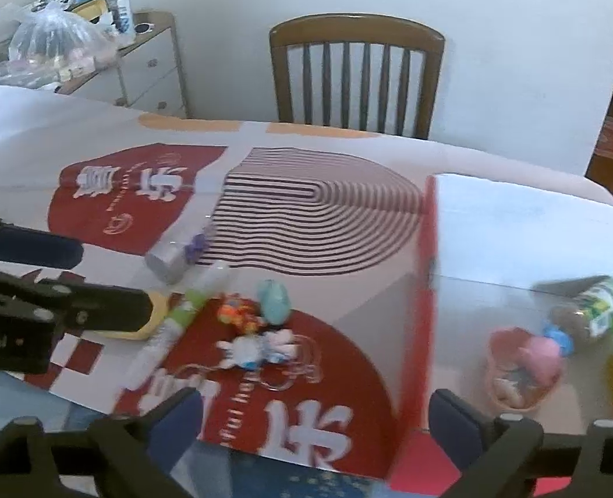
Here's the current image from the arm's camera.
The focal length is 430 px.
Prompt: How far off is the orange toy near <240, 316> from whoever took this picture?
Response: 34.0 centimeters

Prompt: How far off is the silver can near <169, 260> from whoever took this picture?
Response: 37.7 centimeters

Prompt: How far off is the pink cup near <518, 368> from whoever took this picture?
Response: 28.6 centimeters

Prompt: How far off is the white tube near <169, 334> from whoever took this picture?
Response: 33.9 centimeters

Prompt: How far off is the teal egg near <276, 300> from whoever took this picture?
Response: 34.2 centimeters

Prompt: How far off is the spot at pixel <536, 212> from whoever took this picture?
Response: 32.2 centimeters

